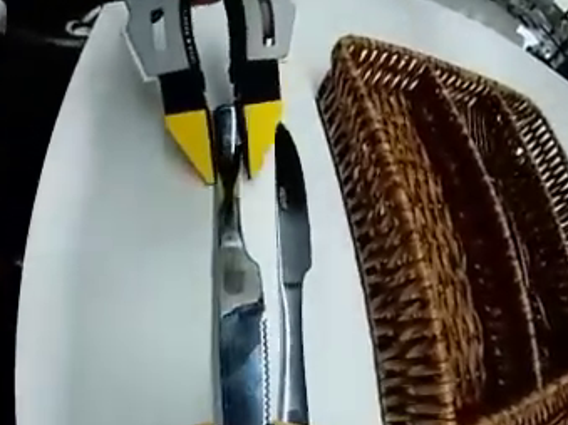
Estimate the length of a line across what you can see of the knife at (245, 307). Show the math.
Actual size ≈ 2.1 cm
Edge pixels: (217, 309), (264, 307)
Size in the image = √((264 - 217)² + (309 - 307)²) = 47 px
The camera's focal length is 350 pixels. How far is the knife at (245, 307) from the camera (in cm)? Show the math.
Depth = focal length × actual size / size in the image = 350 × 2.1 / 47 = 15.6 cm
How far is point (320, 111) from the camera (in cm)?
23.5
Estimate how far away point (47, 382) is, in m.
0.150
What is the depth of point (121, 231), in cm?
18.3
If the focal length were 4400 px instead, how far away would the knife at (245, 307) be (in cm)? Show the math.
Depth = focal length × actual size / size in the image = 4400 × 2.1 / 47 = 196.6 cm
